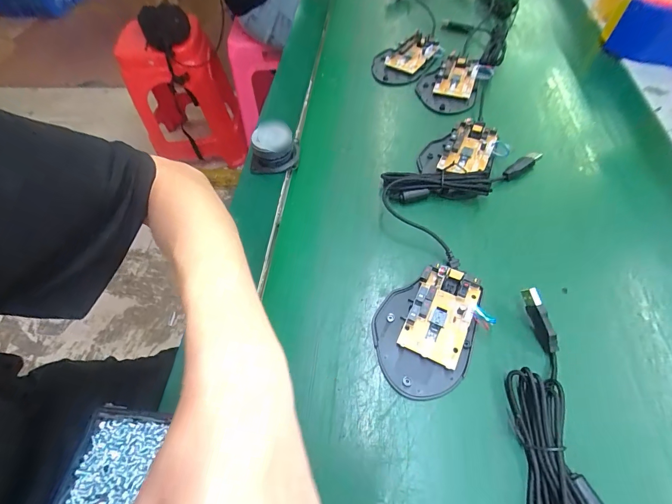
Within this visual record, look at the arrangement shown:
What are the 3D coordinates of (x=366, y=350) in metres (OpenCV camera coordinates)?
(0.023, 0.074, 0.256)

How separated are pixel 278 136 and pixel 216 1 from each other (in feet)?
4.616

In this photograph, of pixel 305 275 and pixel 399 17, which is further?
pixel 305 275

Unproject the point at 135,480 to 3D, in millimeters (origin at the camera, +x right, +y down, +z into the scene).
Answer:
(-124, 141, 210)

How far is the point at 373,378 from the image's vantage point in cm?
24.5

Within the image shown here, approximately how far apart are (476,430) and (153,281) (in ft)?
3.627

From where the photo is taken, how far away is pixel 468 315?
256mm

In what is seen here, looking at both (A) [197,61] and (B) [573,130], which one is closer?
(B) [573,130]

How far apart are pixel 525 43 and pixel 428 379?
0.479 metres

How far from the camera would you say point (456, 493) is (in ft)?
0.680

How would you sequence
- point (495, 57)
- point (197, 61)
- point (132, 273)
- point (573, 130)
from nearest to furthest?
point (573, 130) < point (495, 57) < point (197, 61) < point (132, 273)

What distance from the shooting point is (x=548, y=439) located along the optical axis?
210 millimetres

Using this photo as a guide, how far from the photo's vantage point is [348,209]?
762 mm

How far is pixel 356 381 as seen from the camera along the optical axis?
245mm

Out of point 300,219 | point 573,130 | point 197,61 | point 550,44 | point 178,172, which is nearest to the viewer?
point 178,172

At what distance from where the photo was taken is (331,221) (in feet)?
2.663

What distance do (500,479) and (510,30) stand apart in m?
0.517

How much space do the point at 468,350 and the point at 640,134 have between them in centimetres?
43.0

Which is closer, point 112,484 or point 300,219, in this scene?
point 112,484

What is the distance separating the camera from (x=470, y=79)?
1.352ft

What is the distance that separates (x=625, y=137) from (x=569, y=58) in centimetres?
13.4

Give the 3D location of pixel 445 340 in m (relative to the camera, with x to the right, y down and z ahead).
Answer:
(0.080, 0.065, 0.249)

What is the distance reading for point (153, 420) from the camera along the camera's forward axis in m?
0.226
